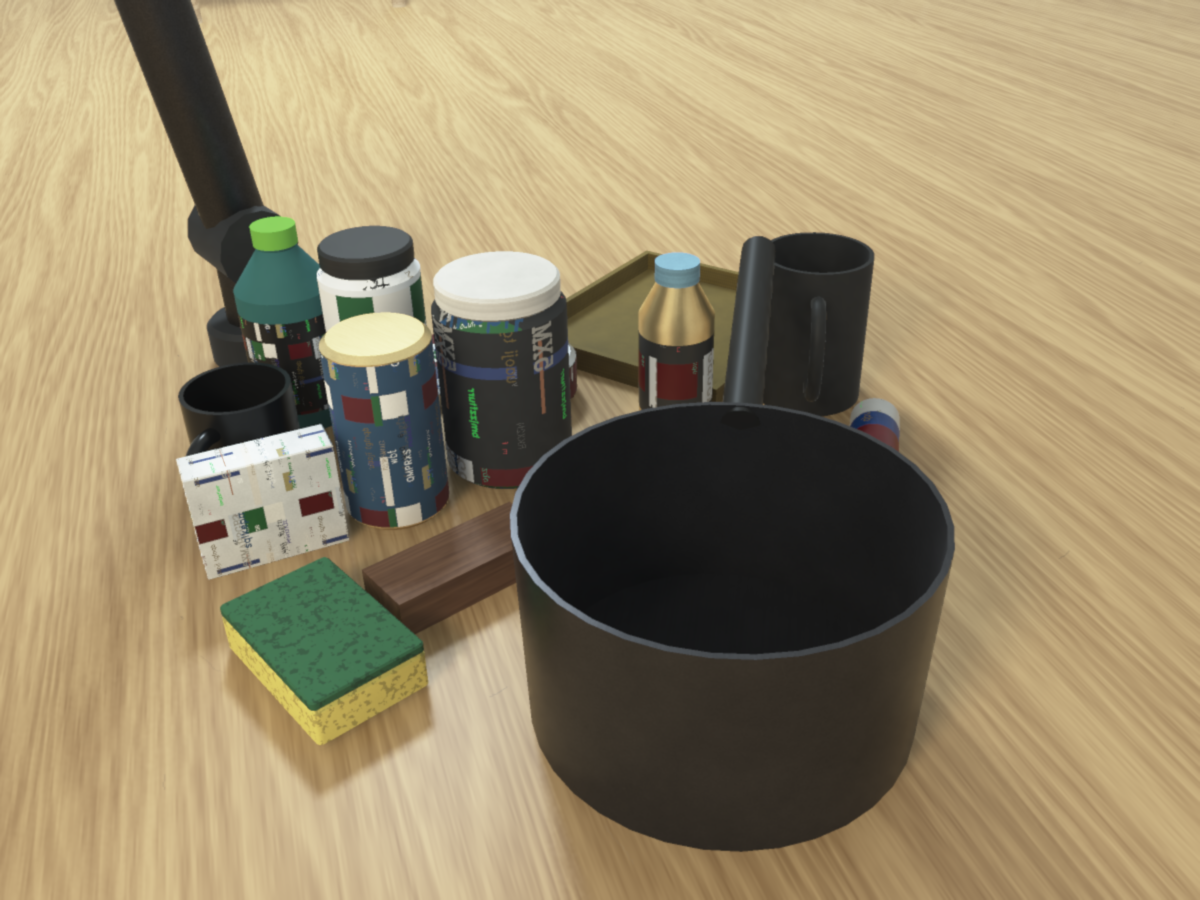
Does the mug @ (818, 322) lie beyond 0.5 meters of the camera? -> Yes.
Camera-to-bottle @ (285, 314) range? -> 0.757 meters.
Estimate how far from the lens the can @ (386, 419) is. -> 0.656 meters.
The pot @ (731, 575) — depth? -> 0.650 meters.
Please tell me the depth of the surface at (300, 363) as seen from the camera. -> 0.777 meters.
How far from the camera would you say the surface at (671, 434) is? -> 0.602 meters.
